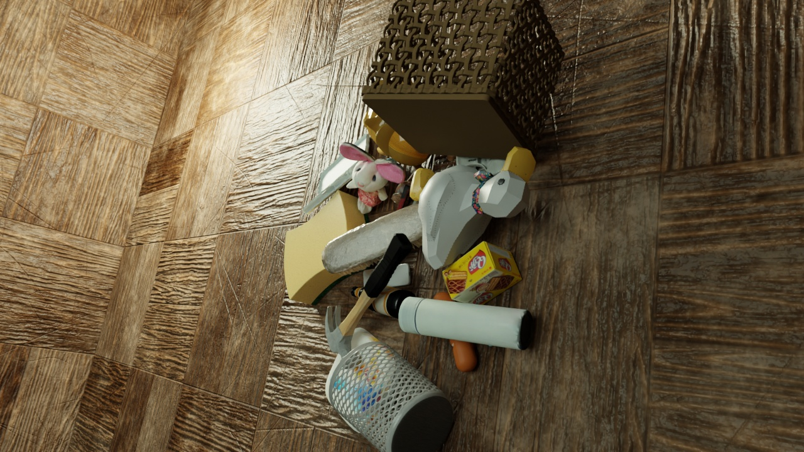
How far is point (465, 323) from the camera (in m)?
0.95
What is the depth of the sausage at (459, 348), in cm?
105.0
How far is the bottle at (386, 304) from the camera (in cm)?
121.4
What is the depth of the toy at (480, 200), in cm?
102.2
